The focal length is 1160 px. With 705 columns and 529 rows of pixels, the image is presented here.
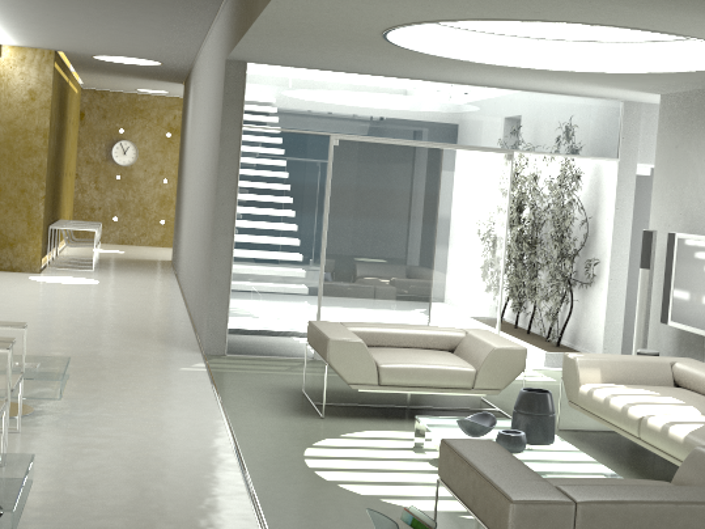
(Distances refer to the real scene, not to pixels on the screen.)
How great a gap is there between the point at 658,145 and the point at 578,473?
504 centimetres

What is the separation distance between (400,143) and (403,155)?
0.38 ft

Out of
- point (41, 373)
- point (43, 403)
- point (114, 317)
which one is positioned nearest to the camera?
point (41, 373)

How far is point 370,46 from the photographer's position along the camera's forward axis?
343 inches

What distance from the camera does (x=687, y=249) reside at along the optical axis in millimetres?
9305

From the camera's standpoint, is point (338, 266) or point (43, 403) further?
point (338, 266)

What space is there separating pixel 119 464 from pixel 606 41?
5.00 metres

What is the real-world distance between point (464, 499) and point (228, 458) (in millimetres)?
2488

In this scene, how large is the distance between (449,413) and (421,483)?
2.20 metres

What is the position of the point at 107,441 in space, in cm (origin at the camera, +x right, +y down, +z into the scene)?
(-146, 106, 706)

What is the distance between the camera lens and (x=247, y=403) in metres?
8.54

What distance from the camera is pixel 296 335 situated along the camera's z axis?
10897mm

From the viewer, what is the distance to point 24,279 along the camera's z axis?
1638 centimetres

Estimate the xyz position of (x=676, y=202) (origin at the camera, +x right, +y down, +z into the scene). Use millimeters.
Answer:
(2842, -544, 10029)

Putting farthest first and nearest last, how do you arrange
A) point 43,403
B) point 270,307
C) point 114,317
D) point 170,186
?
point 170,186 > point 114,317 > point 270,307 > point 43,403

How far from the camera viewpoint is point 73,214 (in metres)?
25.2

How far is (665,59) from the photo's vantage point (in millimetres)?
8694

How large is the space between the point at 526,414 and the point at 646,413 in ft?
2.57

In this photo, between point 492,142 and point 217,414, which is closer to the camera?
point 217,414

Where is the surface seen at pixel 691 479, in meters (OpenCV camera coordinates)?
(1.52, 0.97, 5.16)

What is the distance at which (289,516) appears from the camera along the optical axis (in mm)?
5752

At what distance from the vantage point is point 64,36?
15237 millimetres

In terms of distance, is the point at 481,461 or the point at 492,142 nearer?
the point at 481,461
